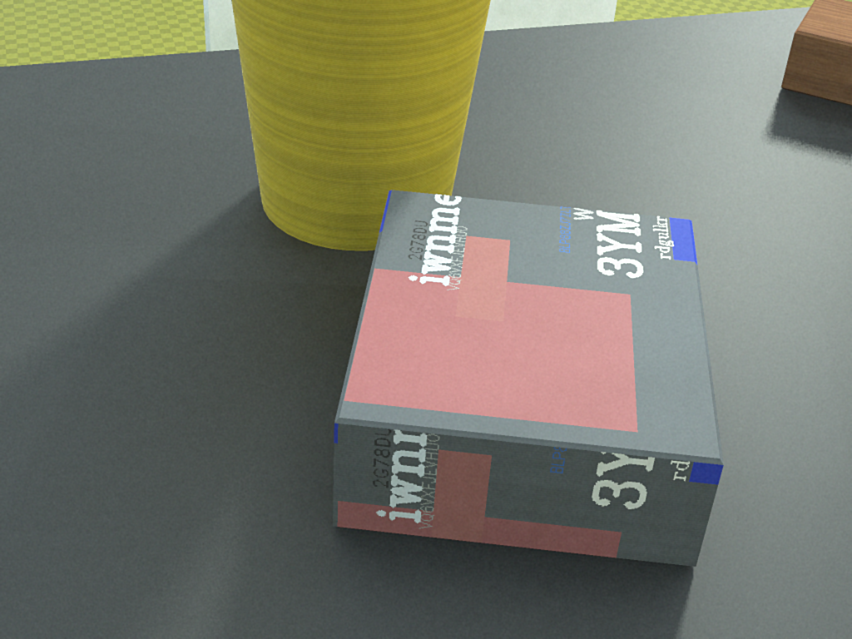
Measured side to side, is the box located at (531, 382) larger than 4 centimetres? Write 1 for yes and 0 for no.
1
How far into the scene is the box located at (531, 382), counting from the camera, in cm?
24.5 centimetres
